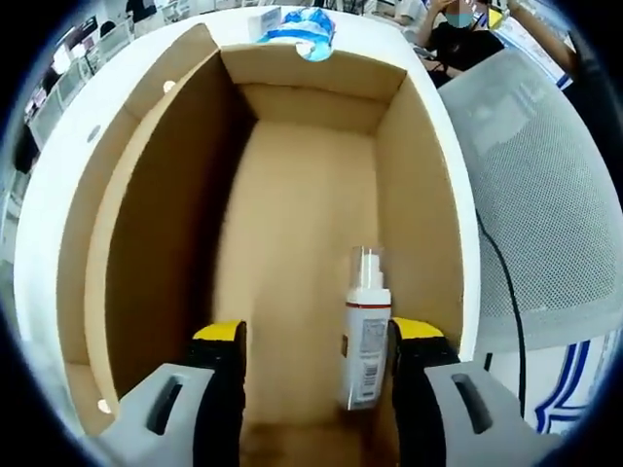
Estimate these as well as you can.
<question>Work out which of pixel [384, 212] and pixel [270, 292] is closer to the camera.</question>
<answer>pixel [270, 292]</answer>
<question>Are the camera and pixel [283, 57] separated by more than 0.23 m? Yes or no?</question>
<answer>no</answer>
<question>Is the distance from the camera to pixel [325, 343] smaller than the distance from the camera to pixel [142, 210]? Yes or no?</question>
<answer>no</answer>
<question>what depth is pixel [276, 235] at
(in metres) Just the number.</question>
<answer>0.153</answer>
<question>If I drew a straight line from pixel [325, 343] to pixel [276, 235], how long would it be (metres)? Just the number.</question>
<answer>0.090</answer>
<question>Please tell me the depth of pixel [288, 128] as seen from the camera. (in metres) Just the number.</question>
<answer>0.183</answer>
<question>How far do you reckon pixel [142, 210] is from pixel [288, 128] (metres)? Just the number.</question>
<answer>0.153</answer>
